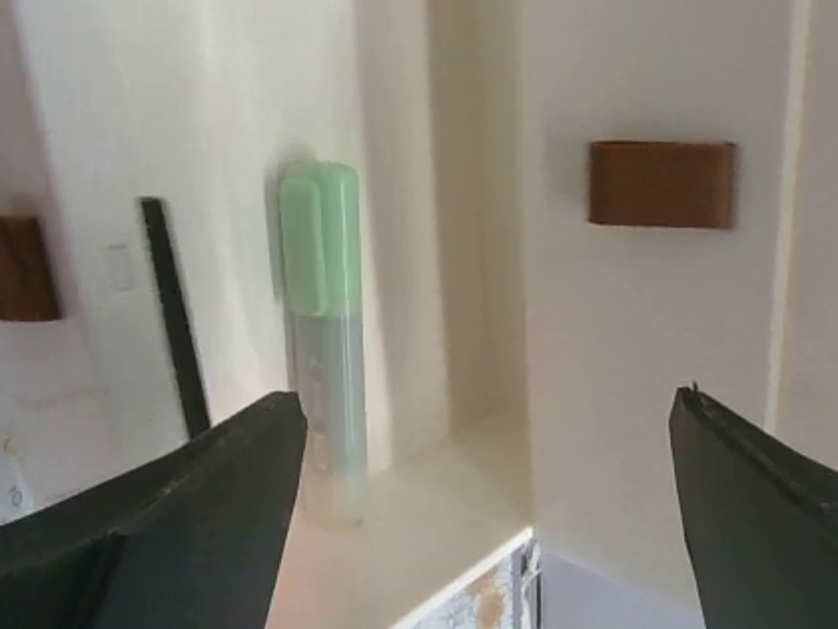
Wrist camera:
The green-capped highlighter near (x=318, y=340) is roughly 24 mm across.
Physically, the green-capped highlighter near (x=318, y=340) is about 117 mm in length.
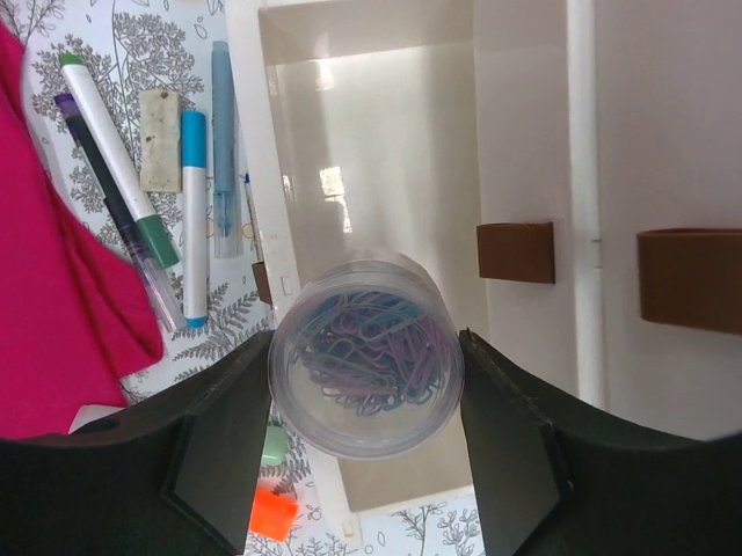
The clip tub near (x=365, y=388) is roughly 57 mm across.
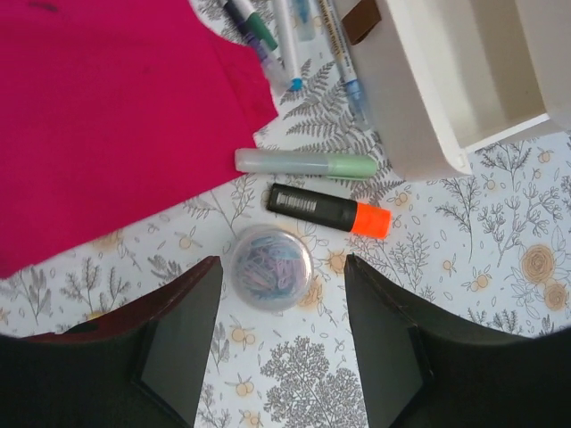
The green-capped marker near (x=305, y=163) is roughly 20 mm across.
